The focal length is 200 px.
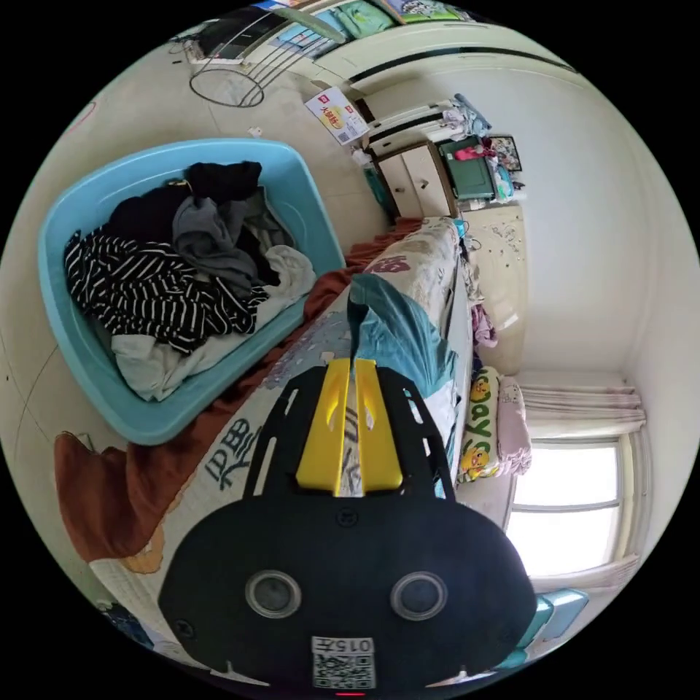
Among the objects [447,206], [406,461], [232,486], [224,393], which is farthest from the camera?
[447,206]

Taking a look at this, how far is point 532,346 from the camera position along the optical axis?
176.7cm

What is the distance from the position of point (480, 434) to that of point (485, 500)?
743mm

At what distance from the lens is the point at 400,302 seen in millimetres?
287

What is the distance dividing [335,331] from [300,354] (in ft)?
0.174

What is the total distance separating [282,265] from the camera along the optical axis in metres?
0.467

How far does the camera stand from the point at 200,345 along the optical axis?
0.912 feet

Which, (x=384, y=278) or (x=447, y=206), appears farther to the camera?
(x=447, y=206)

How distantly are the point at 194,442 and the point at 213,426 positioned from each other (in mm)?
40

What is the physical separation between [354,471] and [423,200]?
1472 mm

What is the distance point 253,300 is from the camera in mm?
373

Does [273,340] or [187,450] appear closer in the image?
[187,450]

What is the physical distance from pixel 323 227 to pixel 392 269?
19.5 cm

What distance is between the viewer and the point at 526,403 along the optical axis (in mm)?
1661

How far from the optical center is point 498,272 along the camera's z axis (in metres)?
1.469

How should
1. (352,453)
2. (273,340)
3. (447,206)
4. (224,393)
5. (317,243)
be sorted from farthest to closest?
(447,206) → (317,243) → (273,340) → (224,393) → (352,453)

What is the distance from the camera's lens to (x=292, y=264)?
47.0cm

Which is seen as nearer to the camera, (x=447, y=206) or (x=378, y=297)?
(x=378, y=297)

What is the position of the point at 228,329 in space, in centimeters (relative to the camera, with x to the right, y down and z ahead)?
(-20.8, -4.7, 30.5)

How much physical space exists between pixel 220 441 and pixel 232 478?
58mm

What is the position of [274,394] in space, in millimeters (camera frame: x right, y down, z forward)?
(-81, 39, 202)

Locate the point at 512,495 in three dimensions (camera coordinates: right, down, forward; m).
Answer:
(1.465, 1.265, 1.256)

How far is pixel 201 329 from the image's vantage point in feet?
0.882
